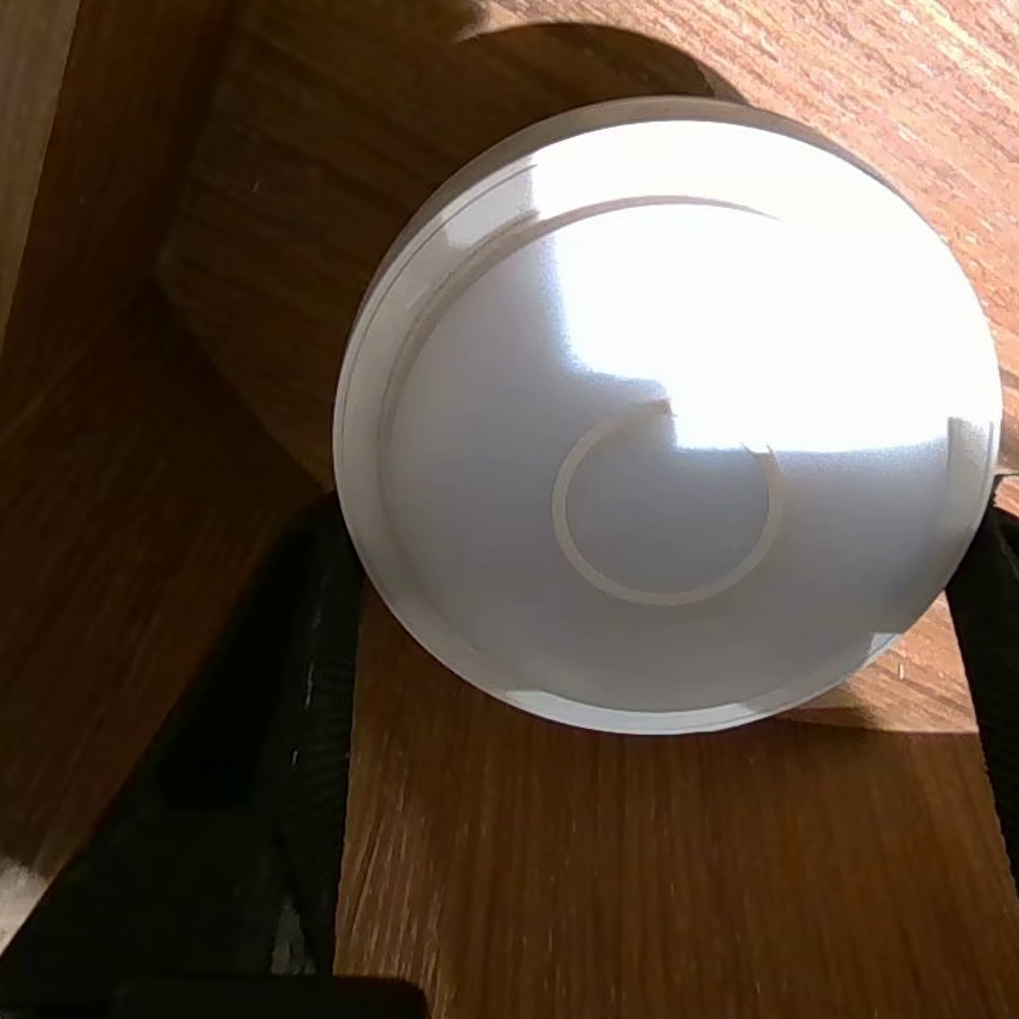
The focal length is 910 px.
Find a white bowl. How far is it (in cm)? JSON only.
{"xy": [672, 398], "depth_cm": 9.1}
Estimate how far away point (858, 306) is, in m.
0.087
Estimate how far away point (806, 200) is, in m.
0.084
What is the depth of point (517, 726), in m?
0.204
